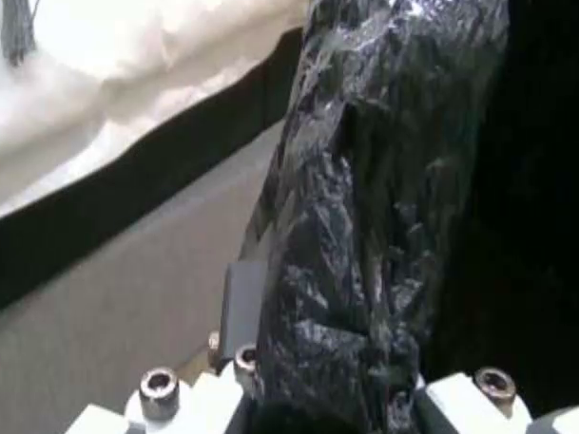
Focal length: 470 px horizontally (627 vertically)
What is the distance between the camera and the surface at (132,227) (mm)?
472
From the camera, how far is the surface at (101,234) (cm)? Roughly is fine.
43
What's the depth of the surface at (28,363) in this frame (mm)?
404
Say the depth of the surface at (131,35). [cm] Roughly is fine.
35
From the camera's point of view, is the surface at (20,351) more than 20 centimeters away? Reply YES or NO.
YES
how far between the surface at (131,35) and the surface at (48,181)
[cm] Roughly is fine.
10
